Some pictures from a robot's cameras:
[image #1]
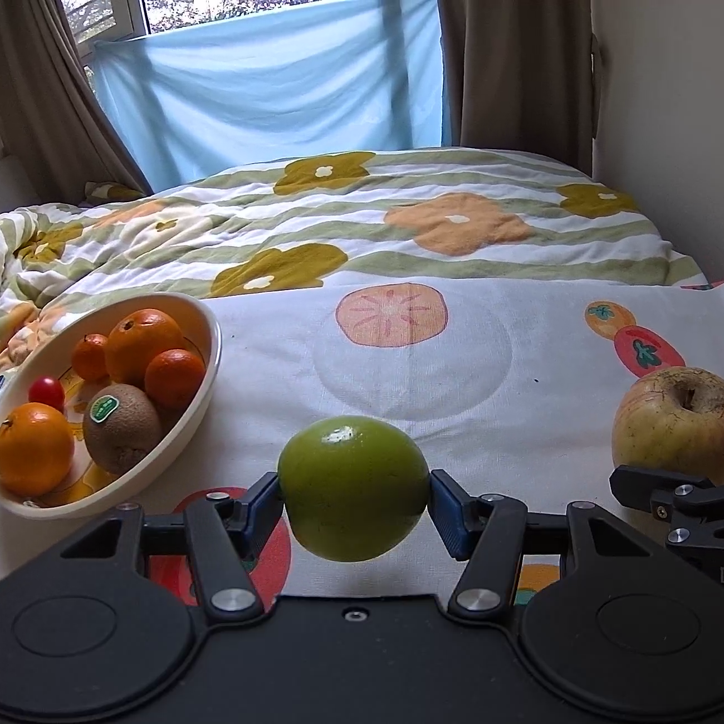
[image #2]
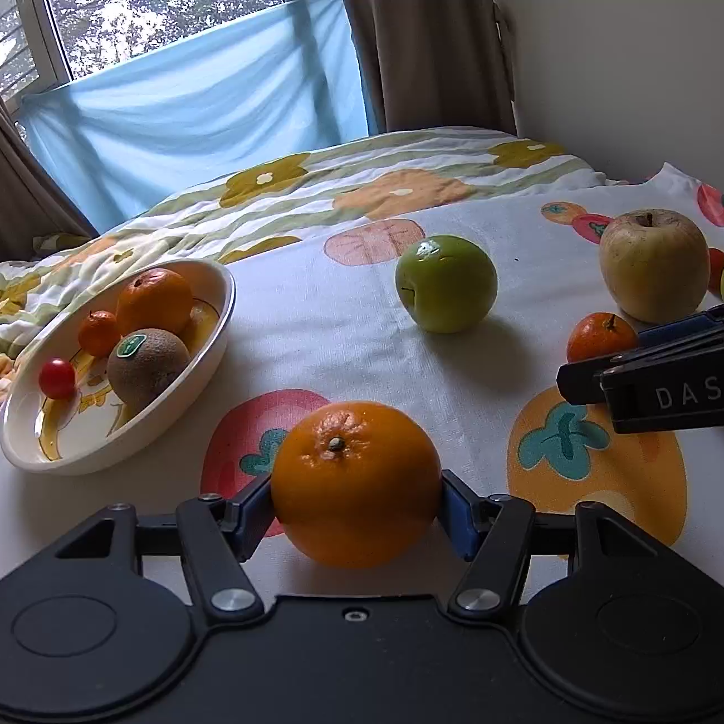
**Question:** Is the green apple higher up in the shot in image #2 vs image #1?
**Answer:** yes

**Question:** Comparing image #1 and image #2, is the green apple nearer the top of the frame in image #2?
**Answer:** yes

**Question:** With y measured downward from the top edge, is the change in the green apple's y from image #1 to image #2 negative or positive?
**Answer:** negative

